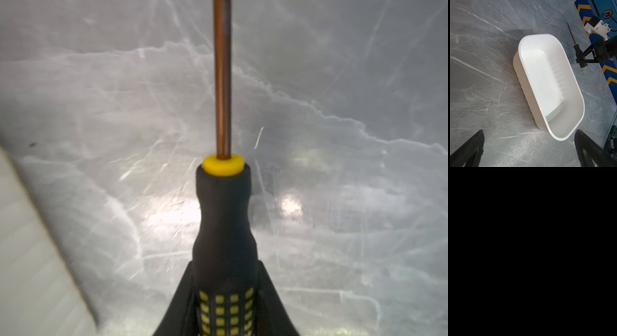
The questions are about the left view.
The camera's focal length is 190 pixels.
> what depth is pixel <336, 261> at
In centimeters, please. Use a full sentence.
The distance from the camera to pixel <336, 261> is 12.6 centimetres.
> Say how far pixel <334, 235> is from pixel <77, 84>. In centimeters, please. Use a full sentence.
The distance from pixel <334, 235> to pixel <77, 84> is 17.1 centimetres.
> Estimate the distance from the camera to pixel <140, 106>. In centimeters, please. Use a full sentence.
The distance from the camera to pixel <140, 106> comes out to 10.3 centimetres.
> How long would a straight line from pixel <170, 137> to pixel <140, 106> be? In centimeters, please. Tell me briefly.
Straight-line distance, pixel <170, 137> to pixel <140, 106>: 2.1 centimetres.
> Using depth, how far is pixel <276, 31> from pixel <336, 261>? In centimeters, please. Tell me briefly.
Straight-line distance, pixel <276, 31> to pixel <336, 261>: 13.4 centimetres.
